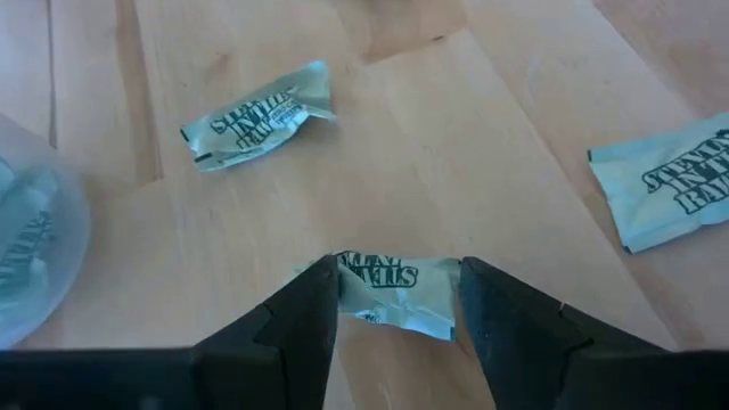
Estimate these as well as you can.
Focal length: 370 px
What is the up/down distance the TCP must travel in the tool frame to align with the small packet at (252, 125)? up by 3.8 centimeters
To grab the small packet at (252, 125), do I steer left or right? left
